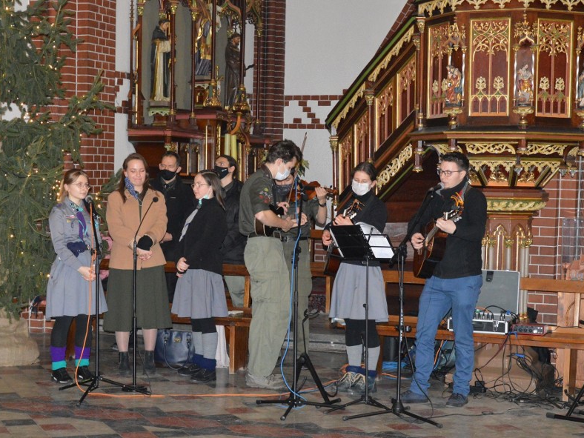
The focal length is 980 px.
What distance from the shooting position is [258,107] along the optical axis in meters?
15.5

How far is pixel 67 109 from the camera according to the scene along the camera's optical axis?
1053cm

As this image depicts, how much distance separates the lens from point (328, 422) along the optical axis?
747cm

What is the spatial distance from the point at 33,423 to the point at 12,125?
11.0ft

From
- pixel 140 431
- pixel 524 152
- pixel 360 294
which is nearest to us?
pixel 140 431

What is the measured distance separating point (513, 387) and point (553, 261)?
2980mm

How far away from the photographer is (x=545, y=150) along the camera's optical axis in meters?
9.95

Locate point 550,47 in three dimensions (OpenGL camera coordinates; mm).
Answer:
(2581, 1718, -9809)

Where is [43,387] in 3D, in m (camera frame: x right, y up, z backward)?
(-2.16, -1.46, -8.52)

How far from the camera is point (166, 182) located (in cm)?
1011

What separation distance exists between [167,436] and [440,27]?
522 cm

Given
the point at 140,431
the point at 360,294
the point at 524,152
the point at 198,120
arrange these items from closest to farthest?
the point at 140,431 < the point at 360,294 < the point at 524,152 < the point at 198,120

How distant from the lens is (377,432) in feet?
23.7

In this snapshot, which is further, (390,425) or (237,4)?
(237,4)

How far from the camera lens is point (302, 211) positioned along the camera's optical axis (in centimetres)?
814

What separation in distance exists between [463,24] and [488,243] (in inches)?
90.8

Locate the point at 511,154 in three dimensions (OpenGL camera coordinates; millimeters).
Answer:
(2223, 654, -9963)

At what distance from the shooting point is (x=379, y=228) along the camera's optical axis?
8.33 metres

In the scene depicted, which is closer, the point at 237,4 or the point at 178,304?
the point at 178,304

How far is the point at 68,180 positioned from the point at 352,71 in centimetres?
832

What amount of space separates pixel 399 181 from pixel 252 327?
339cm

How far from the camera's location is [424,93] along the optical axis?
10233mm

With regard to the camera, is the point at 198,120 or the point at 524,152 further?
the point at 198,120
